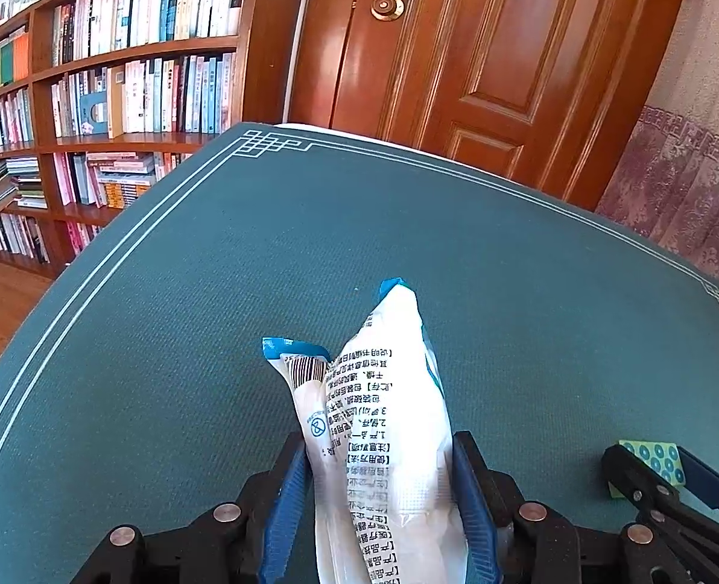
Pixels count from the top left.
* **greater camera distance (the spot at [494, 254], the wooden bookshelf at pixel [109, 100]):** the wooden bookshelf at pixel [109, 100]
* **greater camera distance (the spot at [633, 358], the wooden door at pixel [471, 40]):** the wooden door at pixel [471, 40]
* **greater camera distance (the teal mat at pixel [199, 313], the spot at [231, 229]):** the spot at [231, 229]
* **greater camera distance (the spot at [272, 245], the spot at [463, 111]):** the spot at [463, 111]
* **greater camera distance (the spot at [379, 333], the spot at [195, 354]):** the spot at [195, 354]
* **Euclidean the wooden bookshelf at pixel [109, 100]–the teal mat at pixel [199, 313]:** 97.7 cm
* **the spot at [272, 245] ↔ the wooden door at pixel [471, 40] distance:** 77.6 cm
